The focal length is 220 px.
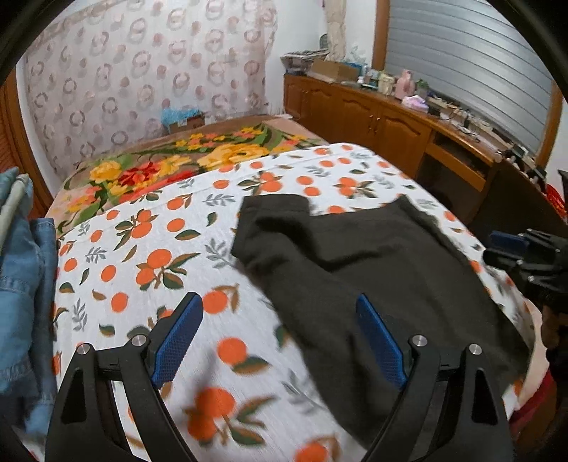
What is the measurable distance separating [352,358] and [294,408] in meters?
0.05

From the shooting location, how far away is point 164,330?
0.244ft

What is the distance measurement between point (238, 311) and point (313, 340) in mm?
60

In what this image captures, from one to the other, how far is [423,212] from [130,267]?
32.6 cm

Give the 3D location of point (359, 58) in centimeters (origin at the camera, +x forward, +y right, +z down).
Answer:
(124.1, 66.0, -146.2)

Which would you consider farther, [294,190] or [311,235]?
[294,190]

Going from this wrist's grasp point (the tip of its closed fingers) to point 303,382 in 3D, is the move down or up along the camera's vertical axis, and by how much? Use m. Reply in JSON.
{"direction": "down", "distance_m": 0.060}

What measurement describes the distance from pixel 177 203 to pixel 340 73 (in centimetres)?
163.0

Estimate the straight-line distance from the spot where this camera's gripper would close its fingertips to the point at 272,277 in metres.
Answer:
0.03

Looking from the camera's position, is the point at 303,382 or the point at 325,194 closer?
the point at 303,382

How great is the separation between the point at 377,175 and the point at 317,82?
5.141ft

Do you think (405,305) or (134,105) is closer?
(405,305)

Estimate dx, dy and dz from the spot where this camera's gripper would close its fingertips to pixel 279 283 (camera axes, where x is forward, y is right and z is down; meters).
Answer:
(0.023, 0.001, -0.003)

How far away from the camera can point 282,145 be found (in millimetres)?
948

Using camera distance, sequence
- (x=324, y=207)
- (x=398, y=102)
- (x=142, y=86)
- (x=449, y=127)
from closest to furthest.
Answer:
(x=324, y=207), (x=449, y=127), (x=398, y=102), (x=142, y=86)

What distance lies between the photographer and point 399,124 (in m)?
0.99

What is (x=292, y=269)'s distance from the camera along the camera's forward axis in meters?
0.16

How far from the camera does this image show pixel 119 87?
105.6 cm

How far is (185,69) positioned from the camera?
1.25 meters

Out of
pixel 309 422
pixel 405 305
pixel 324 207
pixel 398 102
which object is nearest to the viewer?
pixel 309 422

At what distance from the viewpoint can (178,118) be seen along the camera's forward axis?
4.613 ft

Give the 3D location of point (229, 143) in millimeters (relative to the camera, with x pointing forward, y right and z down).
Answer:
(954, -228, -452)

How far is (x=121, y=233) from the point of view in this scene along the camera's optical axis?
20.3 centimetres

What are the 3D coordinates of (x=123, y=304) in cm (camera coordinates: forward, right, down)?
(14.9, -13.3, 5.6)

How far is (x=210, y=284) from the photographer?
17.0 centimetres

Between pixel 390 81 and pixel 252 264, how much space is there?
1.66 m

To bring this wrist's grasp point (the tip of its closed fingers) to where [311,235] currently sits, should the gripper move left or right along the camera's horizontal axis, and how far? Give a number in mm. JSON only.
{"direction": "right", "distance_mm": 26}
